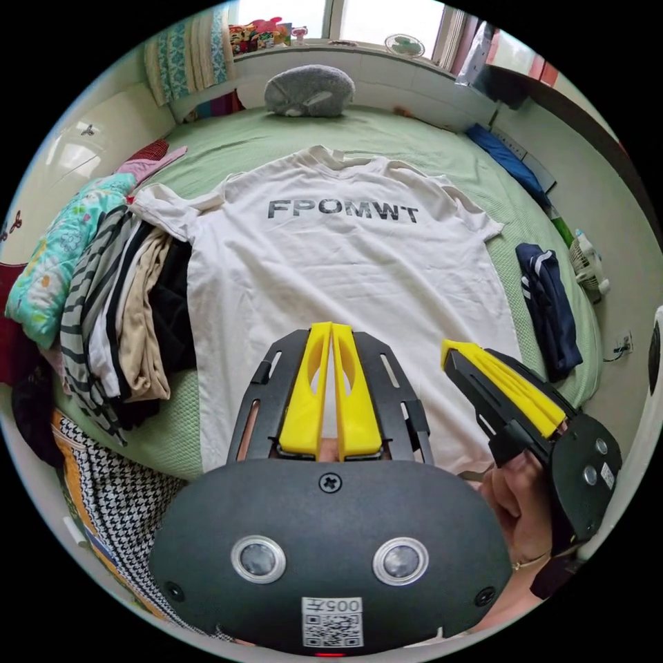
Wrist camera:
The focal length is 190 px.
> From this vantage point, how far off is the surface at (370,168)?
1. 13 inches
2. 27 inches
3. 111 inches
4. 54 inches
1
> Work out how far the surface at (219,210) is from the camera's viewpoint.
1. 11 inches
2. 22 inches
1
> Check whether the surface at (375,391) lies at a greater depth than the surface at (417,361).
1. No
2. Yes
1
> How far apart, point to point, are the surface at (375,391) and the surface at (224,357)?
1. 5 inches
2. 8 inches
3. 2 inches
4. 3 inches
2
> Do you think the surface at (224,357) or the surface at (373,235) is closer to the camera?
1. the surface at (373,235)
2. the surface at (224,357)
2
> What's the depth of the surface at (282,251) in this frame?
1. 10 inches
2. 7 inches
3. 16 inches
1
